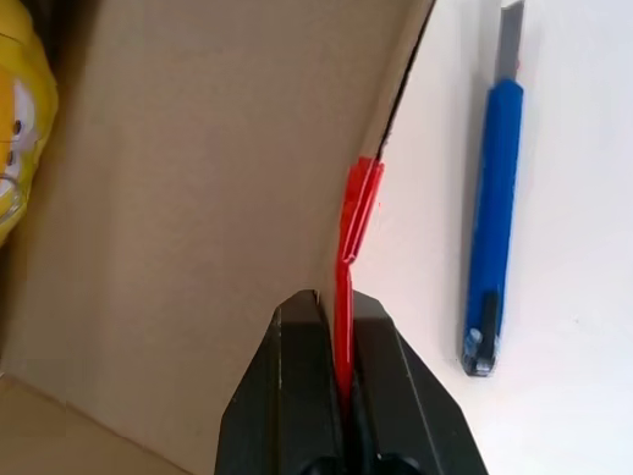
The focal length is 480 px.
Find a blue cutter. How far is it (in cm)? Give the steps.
Location: (493, 200)
Opposite edges: (477, 375), (515, 3)
Size in the image = √((515 − 477)² + (375 − 3)²) = 374 px
True size ≈ 16.4 cm
Distance = focal length × true size / size in the image = 480 × 16.4 / 374 = 21.0 cm
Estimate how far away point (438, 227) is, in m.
0.212
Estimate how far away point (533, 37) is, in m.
0.209
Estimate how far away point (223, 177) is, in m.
0.141
